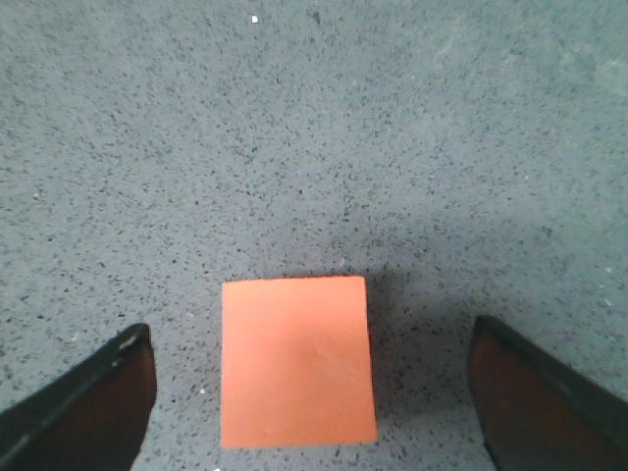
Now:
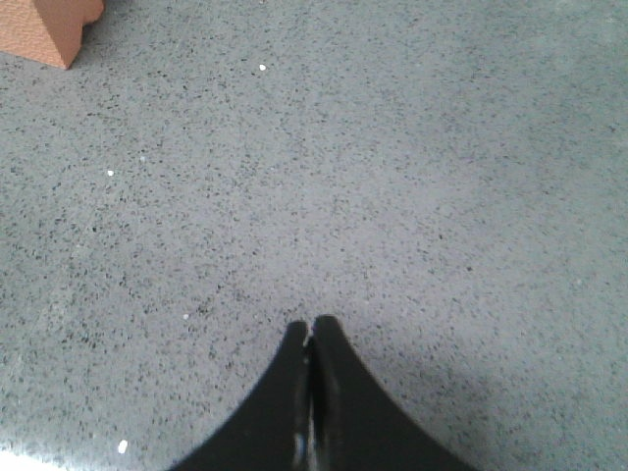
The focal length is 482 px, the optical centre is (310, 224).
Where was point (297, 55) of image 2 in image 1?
[100, 263]
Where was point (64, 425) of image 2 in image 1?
out of view
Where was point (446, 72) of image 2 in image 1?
[311, 216]
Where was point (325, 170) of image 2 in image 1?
[168, 447]
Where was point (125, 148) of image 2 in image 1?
out of view
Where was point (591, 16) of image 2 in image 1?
[486, 57]
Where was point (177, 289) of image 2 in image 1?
out of view
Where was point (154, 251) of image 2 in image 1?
out of view
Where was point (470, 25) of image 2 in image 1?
[330, 129]
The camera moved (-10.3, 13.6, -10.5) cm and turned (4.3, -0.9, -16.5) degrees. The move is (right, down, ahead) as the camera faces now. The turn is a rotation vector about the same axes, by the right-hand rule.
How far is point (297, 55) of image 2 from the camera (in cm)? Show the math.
Match in image 1: (100, 263)
Lens distortion: small
With the camera's turn undone = (100, 263) rotated by (-4.3, 0.9, 16.5) degrees = (100, 239)
Shift in x = 100 - 297 = -197 px
Pixels from centre = 100 - 310 = -210 px
Depth = (focal length * move right - pixels from centre * move ahead) / shift = (482 * (-10.3) - (-210) * (-10.5)) / (-197) = (-4964.6 - 2205) / (-197) = -7169.6 / (-197) = 36.4 cm
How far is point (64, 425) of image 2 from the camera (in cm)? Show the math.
Match in image 1: out of view, so can't triangulate
Depth by eye ≈ 24.8 cm
